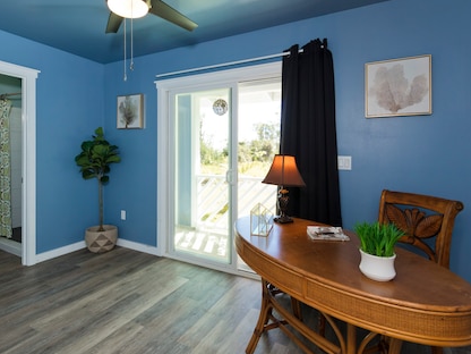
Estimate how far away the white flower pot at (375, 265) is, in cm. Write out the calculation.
Endpoints: (358, 267), (395, 266)
Actual size ≈ 14.4 cm
Apparent size = sqrt((395 - 358)^2 + (267 - 266)^2) = 37 px
Focal length ≈ 290 px
Depth = focal length * actual size / apparent size = 290 * 14.4 / 37 = 112.9 cm
